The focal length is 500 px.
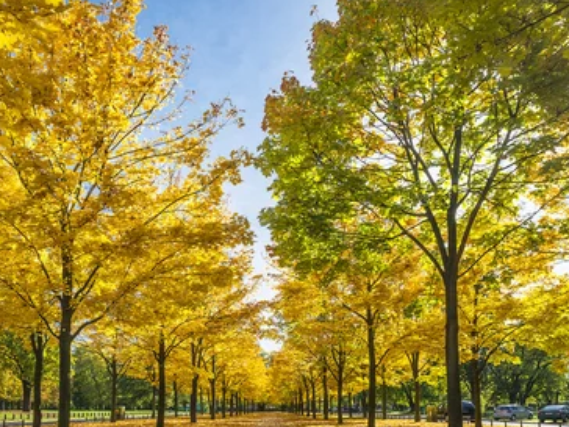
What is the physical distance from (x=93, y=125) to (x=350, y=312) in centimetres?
1623

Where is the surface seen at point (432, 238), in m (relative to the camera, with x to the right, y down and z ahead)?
(4.46, 0.79, 15.34)

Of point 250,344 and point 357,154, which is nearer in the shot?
point 357,154

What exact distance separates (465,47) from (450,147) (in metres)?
8.22

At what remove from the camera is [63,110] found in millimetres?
10271

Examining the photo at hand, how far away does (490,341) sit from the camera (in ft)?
79.0

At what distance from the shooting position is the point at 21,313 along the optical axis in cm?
1392

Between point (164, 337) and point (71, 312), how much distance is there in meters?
10.7

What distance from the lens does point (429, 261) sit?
16561 mm

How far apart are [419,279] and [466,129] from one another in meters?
9.77

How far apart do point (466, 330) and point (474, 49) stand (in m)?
19.0

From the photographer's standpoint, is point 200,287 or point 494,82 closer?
point 494,82

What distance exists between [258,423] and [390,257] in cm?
1898

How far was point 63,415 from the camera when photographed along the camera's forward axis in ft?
41.0

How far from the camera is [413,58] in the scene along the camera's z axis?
13.8 m

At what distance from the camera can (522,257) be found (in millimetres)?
17663

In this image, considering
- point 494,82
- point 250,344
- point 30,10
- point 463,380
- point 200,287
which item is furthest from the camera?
point 463,380

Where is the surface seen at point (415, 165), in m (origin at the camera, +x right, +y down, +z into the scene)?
(3.55, -1.30, 13.93)

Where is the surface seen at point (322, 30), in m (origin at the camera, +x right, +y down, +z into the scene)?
(0.99, -4.84, 13.63)

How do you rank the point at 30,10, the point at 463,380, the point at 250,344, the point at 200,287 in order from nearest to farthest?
the point at 30,10 < the point at 200,287 < the point at 250,344 < the point at 463,380

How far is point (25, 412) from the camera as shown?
53837 millimetres

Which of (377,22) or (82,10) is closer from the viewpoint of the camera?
(82,10)

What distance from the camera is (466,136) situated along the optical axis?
485 inches
